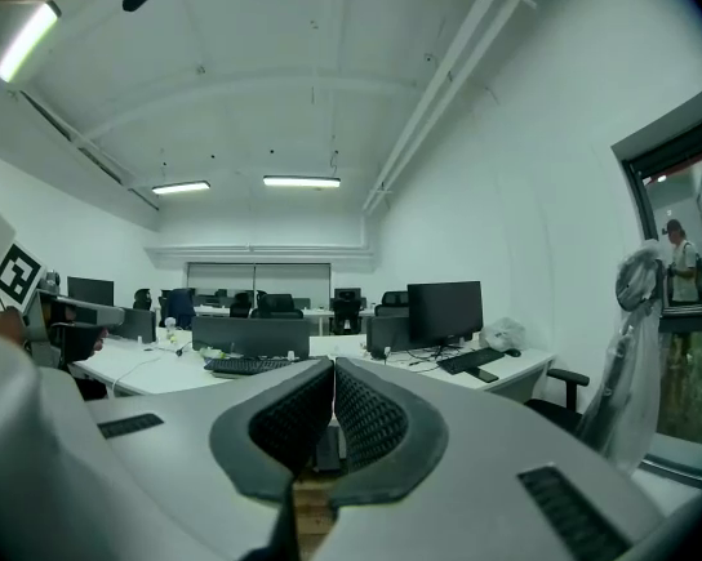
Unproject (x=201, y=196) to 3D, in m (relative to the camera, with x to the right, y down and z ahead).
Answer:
(-3.378, -1.855, 3.464)

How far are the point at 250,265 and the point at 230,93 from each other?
3.355 m

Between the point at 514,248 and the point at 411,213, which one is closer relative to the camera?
the point at 514,248

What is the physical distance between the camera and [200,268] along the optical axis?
3866mm

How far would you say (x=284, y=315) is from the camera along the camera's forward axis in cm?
182.4

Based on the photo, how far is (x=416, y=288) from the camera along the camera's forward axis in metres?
1.201

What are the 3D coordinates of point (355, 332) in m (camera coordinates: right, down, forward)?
(0.084, 0.919, 3.435)

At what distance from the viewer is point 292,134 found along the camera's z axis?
2290mm

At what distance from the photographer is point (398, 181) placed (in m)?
3.130

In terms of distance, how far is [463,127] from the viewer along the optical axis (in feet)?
4.784

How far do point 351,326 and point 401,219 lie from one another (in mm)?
2014

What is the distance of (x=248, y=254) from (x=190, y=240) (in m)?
1.502

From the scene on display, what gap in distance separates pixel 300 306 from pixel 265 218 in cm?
208.4

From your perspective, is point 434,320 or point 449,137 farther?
point 449,137

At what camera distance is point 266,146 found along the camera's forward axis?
2.458 meters

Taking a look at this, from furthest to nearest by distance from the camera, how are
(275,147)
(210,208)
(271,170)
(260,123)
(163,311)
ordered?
(210,208)
(271,170)
(275,147)
(260,123)
(163,311)

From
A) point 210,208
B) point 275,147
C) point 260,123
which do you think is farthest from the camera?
point 210,208

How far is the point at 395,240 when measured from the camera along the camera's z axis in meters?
3.351

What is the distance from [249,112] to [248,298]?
269.8 cm

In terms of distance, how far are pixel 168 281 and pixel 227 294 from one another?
1548 millimetres

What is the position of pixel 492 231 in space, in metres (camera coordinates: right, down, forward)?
(1.170, -0.380, 1.393)

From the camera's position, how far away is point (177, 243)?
138.88 inches

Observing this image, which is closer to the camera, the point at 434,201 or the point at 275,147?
the point at 434,201
